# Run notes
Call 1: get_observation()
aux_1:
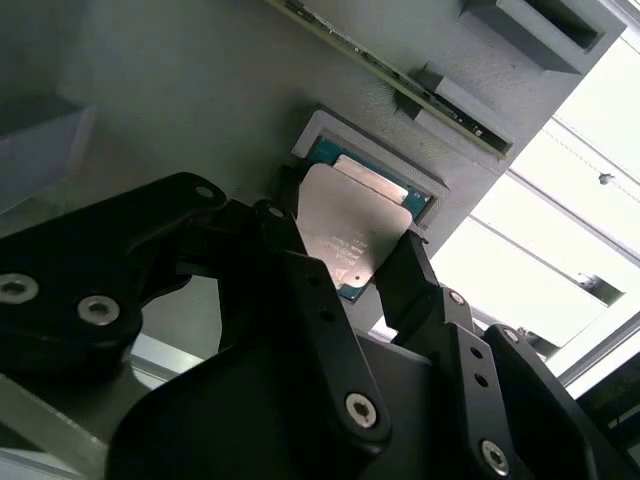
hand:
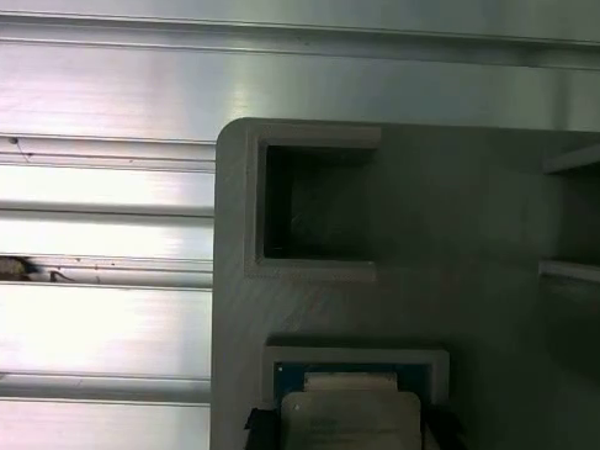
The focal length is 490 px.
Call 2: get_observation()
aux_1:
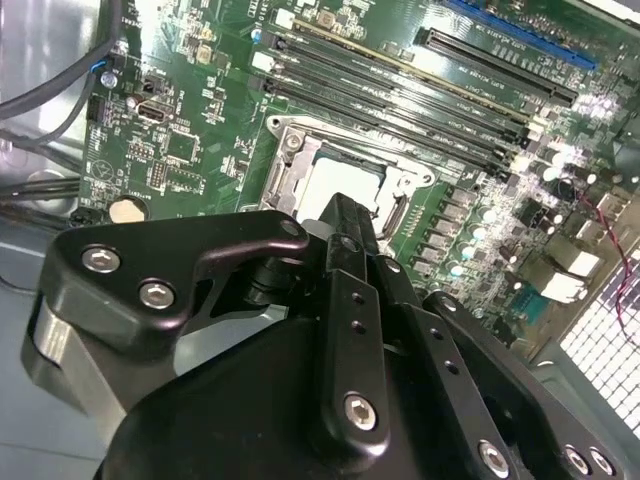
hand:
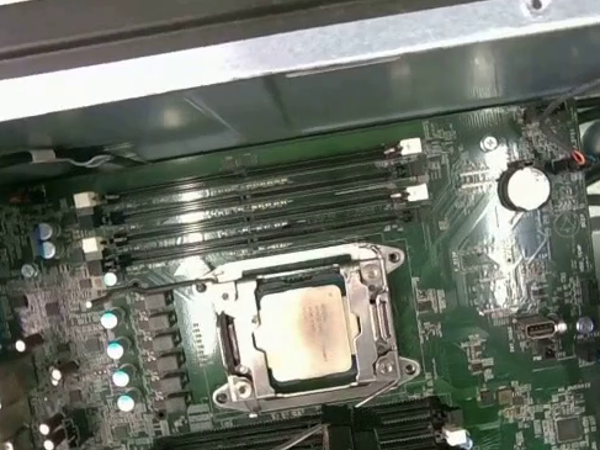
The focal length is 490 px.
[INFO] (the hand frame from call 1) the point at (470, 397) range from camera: 0.16 m.
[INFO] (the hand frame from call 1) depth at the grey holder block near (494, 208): 0.16 m.
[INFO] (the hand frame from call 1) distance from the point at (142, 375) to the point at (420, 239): 0.10 m.
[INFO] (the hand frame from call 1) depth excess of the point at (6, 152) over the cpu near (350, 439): 0.03 m.
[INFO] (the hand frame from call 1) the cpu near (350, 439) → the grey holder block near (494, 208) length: 0.09 m.
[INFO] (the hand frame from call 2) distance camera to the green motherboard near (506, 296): 0.24 m.
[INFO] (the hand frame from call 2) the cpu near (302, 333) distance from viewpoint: 0.23 m.
